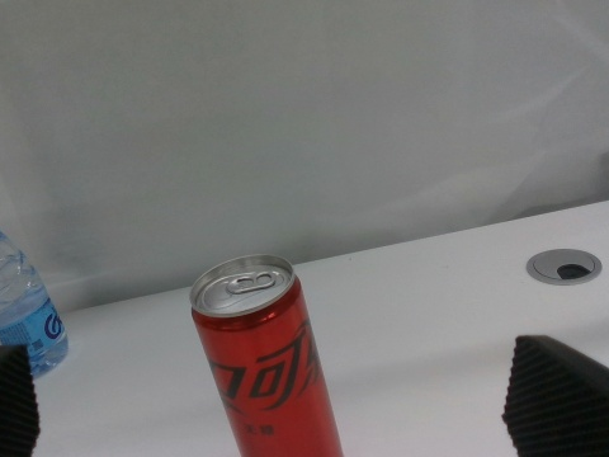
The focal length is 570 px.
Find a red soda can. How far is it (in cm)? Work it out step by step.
Pixel: (265, 356)
Edges: (213, 376), (317, 350)
Size in pixels = √((317 − 213)² + (376 − 350)²) = 107 px
True size ≈ 5.3 cm
Distance = focal length × true size ÷ size in pixels = 570 × 5.3 ÷ 107 = 28.2 cm
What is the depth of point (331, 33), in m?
0.530
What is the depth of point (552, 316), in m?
0.430
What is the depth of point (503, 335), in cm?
42.5
